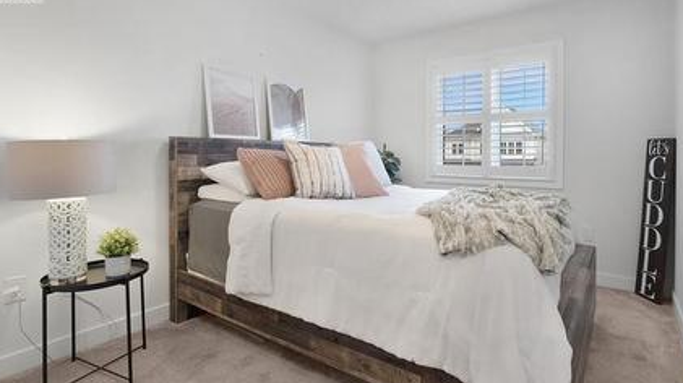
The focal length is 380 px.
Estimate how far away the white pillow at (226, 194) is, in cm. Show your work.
Edges: (197, 190), (249, 196)
Actual size ≈ 33.7 cm
Size in the image = √((249 − 197)² + (196 − 190)²) = 52 px
Distance = focal length × actual size ÷ size in the image = 380 × 33.7 ÷ 52 = 246.3 cm
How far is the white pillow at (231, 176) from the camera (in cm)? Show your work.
Edges: (200, 169), (255, 192)
Actual size ≈ 38.2 cm
Size in the image = √((255 − 200)² + (192 − 169)²) = 60 px
Distance = focal length × actual size ÷ size in the image = 380 × 38.2 ÷ 60 = 241.9 cm
